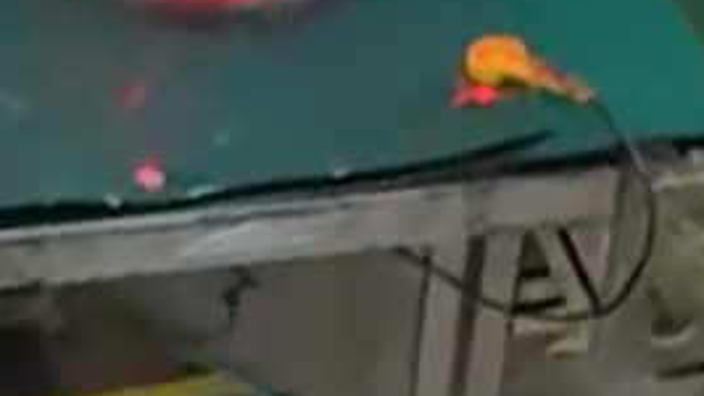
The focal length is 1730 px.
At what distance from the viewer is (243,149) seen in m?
0.483

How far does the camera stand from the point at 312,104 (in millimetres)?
499

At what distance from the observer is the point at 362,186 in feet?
1.517

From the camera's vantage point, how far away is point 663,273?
0.499 meters

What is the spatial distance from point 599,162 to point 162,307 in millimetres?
264

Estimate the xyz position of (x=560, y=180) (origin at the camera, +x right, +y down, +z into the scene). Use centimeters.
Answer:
(5.7, -0.5, 47.7)

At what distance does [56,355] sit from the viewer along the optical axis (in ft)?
4.300

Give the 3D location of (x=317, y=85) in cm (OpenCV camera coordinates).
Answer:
(-1.0, -3.2, 50.1)

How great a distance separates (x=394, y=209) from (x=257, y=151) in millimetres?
45

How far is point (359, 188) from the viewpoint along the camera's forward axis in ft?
1.516

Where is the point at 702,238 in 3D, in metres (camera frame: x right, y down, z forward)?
(0.099, 0.011, 0.496)

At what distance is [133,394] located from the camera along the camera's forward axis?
1.343 metres

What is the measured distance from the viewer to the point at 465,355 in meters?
0.769

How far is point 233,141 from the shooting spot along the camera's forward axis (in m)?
0.481
